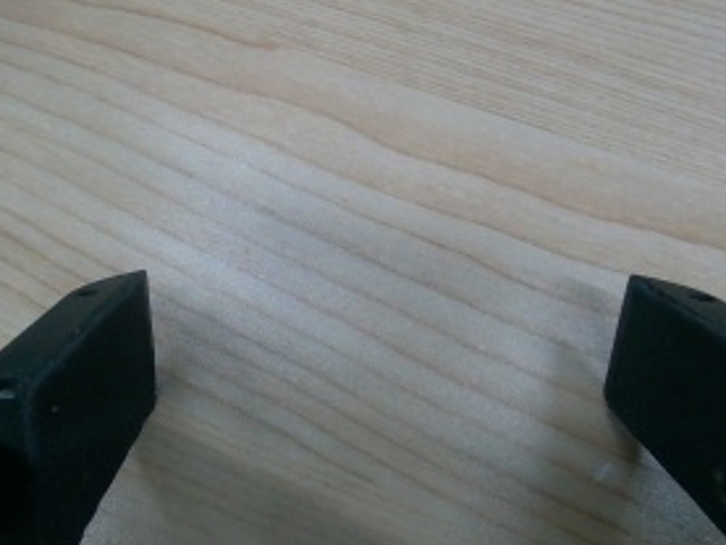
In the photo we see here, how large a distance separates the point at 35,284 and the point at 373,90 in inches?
3.37

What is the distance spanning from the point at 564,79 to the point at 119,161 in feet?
0.347

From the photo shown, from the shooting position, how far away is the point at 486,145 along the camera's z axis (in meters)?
0.130

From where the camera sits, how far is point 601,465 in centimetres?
9.8

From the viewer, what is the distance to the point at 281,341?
105 mm

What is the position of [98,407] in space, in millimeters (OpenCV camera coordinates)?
(-34, 17, 70)

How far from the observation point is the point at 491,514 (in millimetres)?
93

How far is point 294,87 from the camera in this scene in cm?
13.5

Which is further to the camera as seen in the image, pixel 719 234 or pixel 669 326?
pixel 719 234

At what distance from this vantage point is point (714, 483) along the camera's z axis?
2.86 inches

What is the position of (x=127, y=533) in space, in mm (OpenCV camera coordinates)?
(-38, 42, 88)

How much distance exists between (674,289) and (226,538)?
0.254 feet

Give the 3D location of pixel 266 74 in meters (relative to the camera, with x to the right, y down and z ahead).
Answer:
(-0.024, -0.048, 0.137)

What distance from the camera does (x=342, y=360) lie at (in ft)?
0.341

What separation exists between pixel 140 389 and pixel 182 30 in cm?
10.0

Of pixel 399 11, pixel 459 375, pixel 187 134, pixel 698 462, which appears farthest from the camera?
pixel 399 11

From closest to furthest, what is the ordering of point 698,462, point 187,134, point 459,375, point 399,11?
point 698,462, point 459,375, point 187,134, point 399,11

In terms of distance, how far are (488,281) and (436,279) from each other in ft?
0.034

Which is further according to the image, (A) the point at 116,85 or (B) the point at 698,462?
(A) the point at 116,85

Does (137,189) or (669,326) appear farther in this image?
(137,189)

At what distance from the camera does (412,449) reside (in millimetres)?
97

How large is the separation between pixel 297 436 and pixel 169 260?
44 millimetres

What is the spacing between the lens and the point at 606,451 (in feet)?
0.325
